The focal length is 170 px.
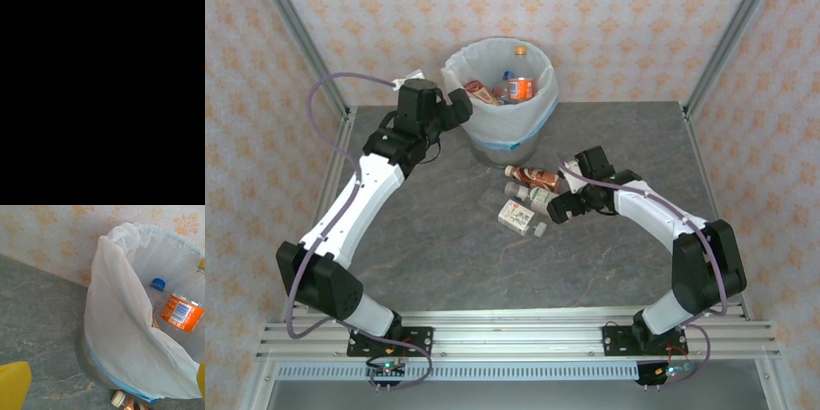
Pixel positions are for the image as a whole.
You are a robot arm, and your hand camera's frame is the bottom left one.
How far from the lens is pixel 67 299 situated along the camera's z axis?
48.1 centimetres

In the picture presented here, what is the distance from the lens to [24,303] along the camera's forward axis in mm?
429

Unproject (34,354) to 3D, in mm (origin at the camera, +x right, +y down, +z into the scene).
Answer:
(-150, 104, 377)

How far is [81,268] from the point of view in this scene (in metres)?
0.486

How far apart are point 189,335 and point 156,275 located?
14.4 centimetres

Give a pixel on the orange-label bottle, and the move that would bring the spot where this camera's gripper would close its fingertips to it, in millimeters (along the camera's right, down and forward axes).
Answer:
(182,314), offset (137, -23, 199)

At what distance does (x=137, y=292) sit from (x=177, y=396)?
6.41 inches

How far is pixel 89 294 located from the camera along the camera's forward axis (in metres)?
0.247

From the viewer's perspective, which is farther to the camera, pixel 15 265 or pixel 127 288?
pixel 15 265

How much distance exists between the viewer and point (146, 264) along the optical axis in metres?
0.342

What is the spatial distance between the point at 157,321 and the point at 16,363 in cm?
30.5

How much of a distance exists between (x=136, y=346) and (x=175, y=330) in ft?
0.510

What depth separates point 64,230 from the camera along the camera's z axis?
0.402 m

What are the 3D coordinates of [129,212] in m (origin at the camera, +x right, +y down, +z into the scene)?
(0.055, -0.197, 0.343)

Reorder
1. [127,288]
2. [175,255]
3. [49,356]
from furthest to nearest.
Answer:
[49,356], [175,255], [127,288]

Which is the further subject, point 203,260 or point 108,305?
point 203,260

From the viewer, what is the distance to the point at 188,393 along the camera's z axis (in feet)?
0.632

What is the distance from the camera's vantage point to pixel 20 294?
436 mm
